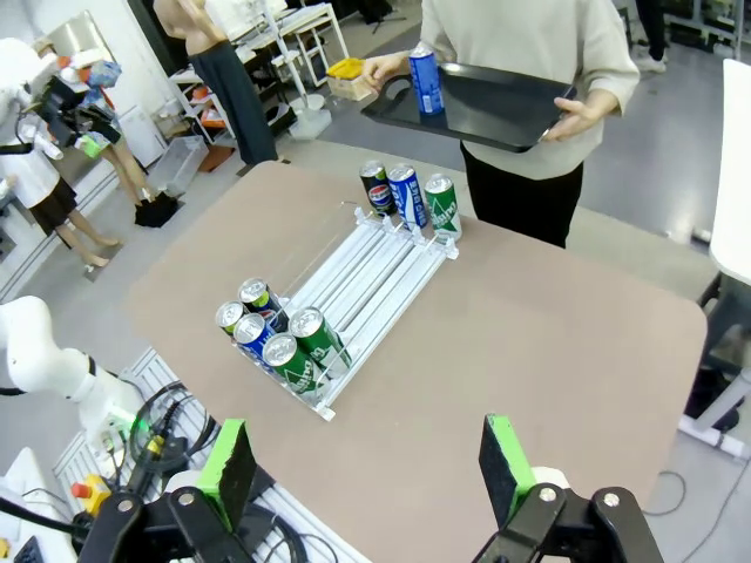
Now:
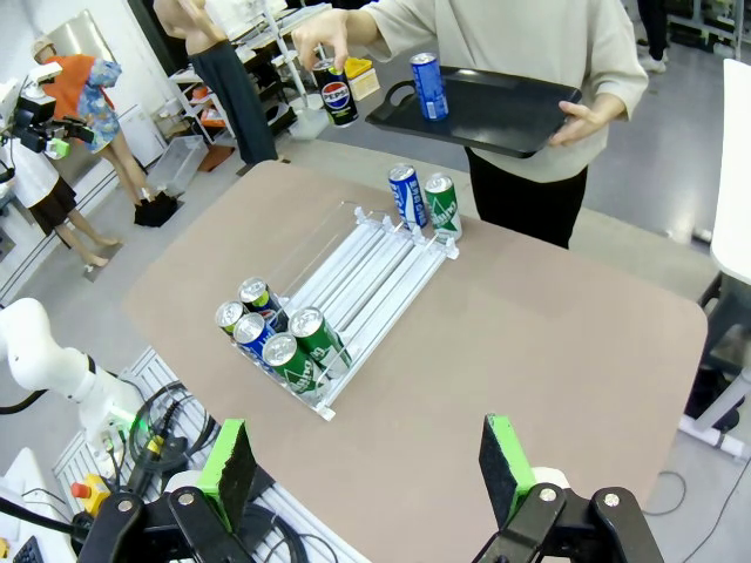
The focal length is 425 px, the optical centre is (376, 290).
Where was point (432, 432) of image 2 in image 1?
[432, 432]
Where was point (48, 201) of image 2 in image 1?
[49, 201]
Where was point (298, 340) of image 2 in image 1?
[298, 340]
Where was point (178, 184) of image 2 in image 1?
[179, 185]
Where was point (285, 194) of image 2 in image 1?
[285, 194]
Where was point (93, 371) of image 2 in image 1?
[93, 372]
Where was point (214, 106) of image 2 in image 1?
[214, 106]
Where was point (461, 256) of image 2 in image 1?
[461, 256]
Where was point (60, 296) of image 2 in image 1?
[60, 296]
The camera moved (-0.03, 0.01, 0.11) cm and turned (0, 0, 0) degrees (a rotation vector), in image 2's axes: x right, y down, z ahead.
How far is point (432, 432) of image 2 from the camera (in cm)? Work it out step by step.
In image 1: (432, 432)
Lens distortion: small
Without the rotation = (432, 432) rotated by (0, 0, 0) degrees = (432, 432)
Disparity in x = 432 − 432 = 0 px, too small to triangulate
Estimated depth ≈ 58.0 cm
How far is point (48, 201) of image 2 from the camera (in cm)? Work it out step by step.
In image 1: (49, 201)
Lens distortion: too large to triangulate
Estimated depth ≈ 216.3 cm
